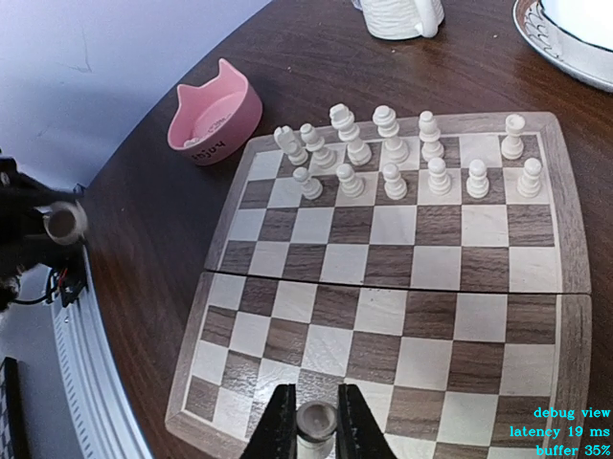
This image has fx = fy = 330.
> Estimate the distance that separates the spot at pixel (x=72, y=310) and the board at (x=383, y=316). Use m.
0.451 metres
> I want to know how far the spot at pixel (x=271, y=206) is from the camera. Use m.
0.268 metres
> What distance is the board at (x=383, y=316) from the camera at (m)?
0.190 metres
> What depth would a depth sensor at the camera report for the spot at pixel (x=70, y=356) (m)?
0.346 metres
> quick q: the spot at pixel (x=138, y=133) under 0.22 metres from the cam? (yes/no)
No
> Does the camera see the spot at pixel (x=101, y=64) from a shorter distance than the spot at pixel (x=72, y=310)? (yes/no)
No
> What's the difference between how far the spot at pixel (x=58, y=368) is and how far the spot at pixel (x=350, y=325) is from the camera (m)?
0.152 metres
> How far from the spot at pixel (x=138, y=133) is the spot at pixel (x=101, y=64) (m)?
0.175 metres
